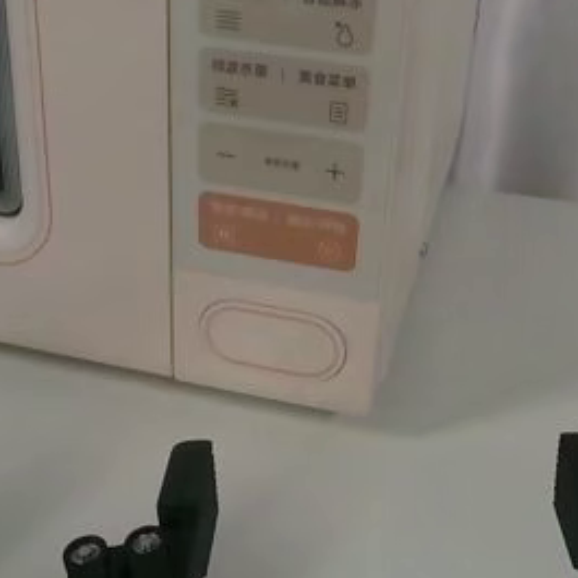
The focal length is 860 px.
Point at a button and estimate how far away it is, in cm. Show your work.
Pixel: (275, 341)
Opposite edges: (202, 324), (345, 353)
Apparent span = √((345 - 202)² + (353 - 324)²) = 146 px
True span ≈ 5.6 cm
Depth = focal length · true span / apparent span = 860 · 5.6 / 146 = 33.0 cm
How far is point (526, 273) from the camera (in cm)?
47.1
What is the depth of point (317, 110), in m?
0.285
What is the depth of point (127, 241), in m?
0.322
